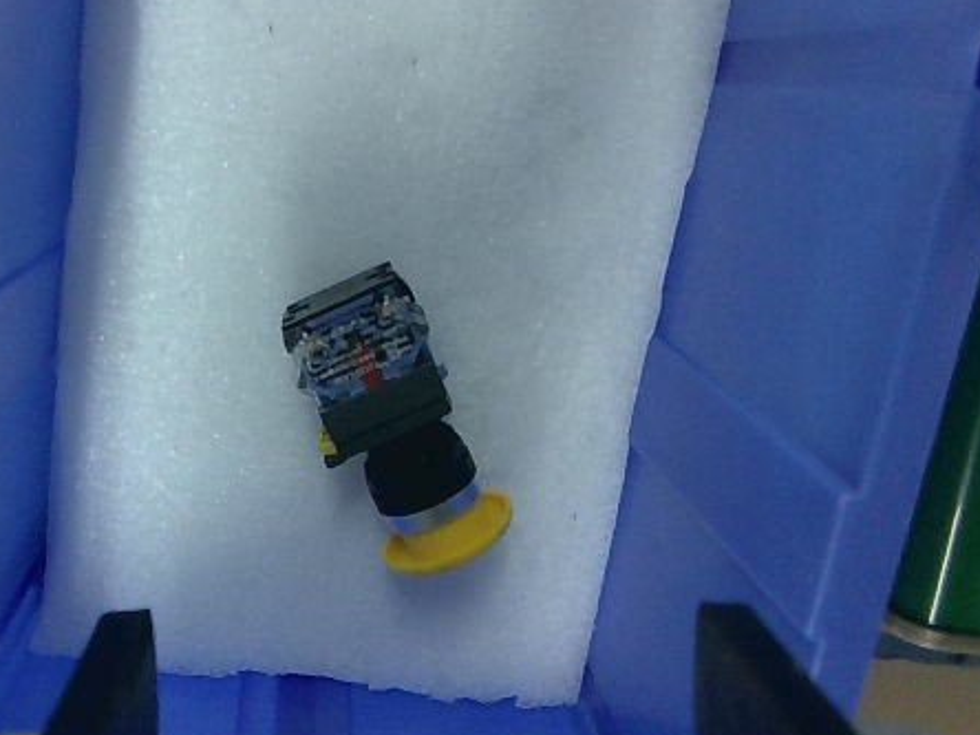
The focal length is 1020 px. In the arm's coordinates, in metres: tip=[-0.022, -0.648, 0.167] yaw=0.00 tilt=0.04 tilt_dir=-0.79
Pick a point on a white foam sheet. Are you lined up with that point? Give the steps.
White foam sheet: at (409, 20)
Spot straight below the gripper: (377, 441)
Offset right in the image ~ 0.013 m
Offset up in the image ~ 0.109 m
Image right, in the arm's axes = (cos(yaw), sin(yaw)) = (cos(0.00), sin(0.00)) = (1.000, 0.000)
Image up, in the arm's axes = (-sin(yaw), cos(yaw)) = (0.000, 1.000)
Move = offset right * image right + offset up * image up = 0.013 * (1.000, 0.000) + 0.109 * (0.000, 1.000) = (0.013, 0.109) m
New position = tip + move = (-0.022, -0.648) + (0.013, 0.109) = (-0.009, -0.539) m
Distance to move = sqrt(0.013**2 + 0.109**2) = 0.110 m
Lined up (within 0.02 m)? 0.110 >= 0.02, so no
